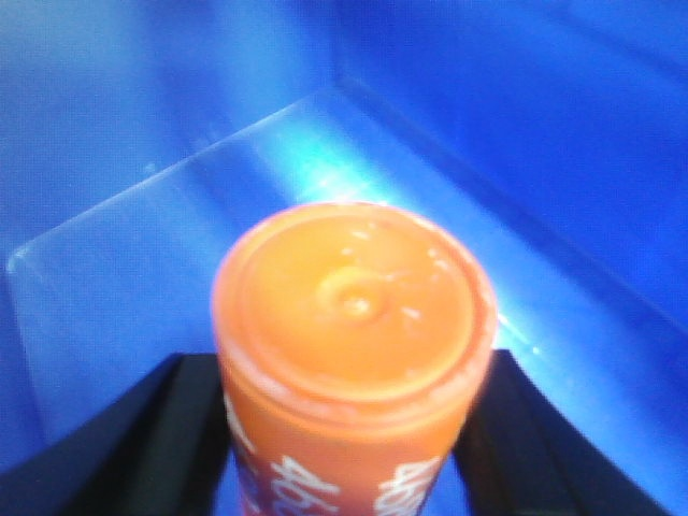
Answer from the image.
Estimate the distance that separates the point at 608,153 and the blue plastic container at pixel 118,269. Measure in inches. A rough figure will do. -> 11in
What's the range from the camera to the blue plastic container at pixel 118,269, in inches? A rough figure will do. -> 13in
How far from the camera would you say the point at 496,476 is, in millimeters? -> 75mm
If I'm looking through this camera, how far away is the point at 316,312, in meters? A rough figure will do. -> 0.08m
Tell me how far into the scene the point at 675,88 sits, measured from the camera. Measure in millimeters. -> 209mm
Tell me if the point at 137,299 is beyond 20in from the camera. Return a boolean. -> false
